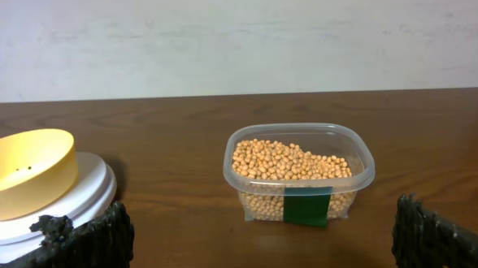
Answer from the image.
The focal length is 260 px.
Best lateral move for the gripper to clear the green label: left.
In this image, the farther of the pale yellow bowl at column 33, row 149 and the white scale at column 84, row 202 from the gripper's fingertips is the pale yellow bowl.
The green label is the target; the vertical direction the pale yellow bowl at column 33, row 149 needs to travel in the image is down.
